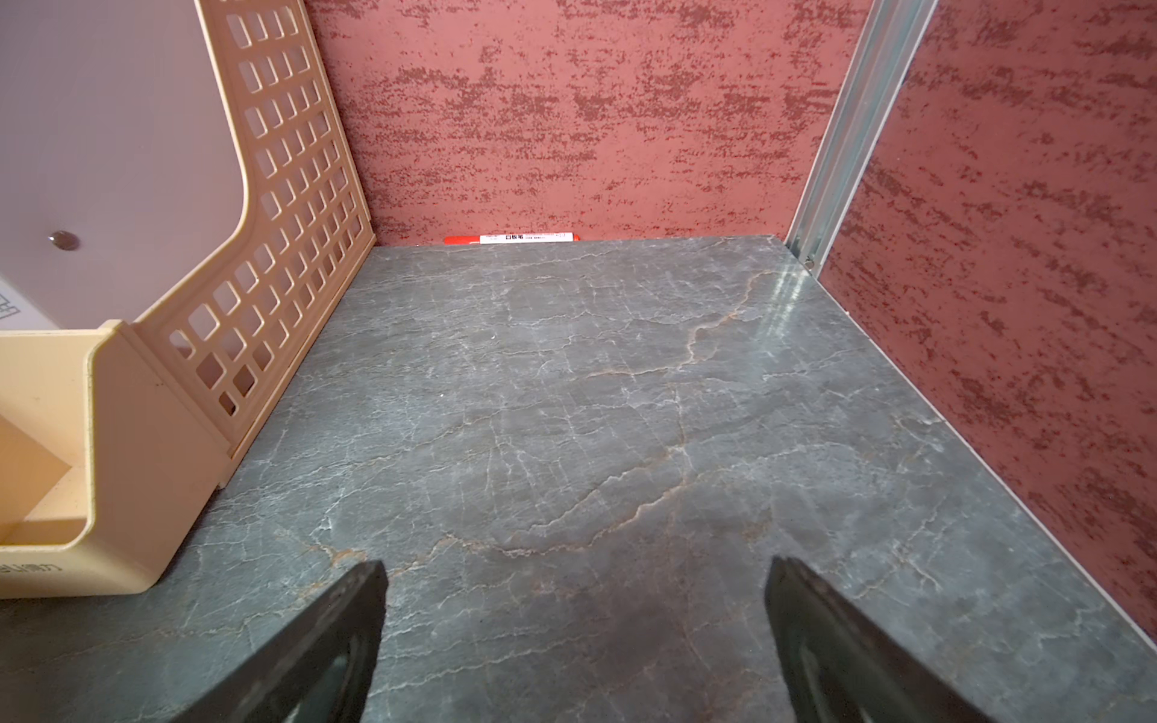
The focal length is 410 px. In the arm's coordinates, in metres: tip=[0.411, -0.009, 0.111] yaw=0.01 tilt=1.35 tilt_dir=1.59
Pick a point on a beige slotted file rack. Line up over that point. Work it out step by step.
Beige slotted file rack: at (113, 450)
Going straight down, the gripper lands at: (576, 703)
Offset right in the image ≈ -0.188 m
Offset up in the image ≈ 0.060 m
Image right, in the arm's axes = (cos(yaw), sin(yaw)) = (cos(0.01), sin(0.01)) = (1.000, 0.010)
Image up, in the arm's axes = (-sin(yaw), cos(yaw)) = (-0.010, 1.000)
Move = offset right * image right + offset up * image up = -0.188 * (1.000, 0.010) + 0.060 * (-0.010, 1.000) = (-0.189, 0.058) m
Target = tip + move = (0.411, -0.009) + (-0.189, 0.058) = (0.222, 0.049) m
Length of the move = sqrt((-0.189)^2 + 0.058^2) = 0.198 m
Lined up already (within 0.02 m)? 0.198 >= 0.02, so no
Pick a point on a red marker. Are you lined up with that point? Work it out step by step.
Red marker: at (510, 237)
Going straight down, the gripper lands at: (576, 703)
Offset right in the image ≈ -0.073 m
Offset up in the image ≈ 0.372 m
Image right, in the arm's axes = (cos(yaw), sin(yaw)) = (cos(0.01), sin(0.01)) = (1.000, 0.010)
Image up, in the arm's axes = (-sin(yaw), cos(yaw)) = (-0.010, 1.000)
Move = offset right * image right + offset up * image up = -0.073 * (1.000, 0.010) + 0.372 * (-0.010, 1.000) = (-0.077, 0.371) m
Target = tip + move = (0.411, -0.009) + (-0.077, 0.371) = (0.334, 0.362) m
Length of the move = sqrt((-0.077)^2 + 0.371^2) = 0.379 m
Lined up (within 0.02 m)? 0.379 >= 0.02, so no
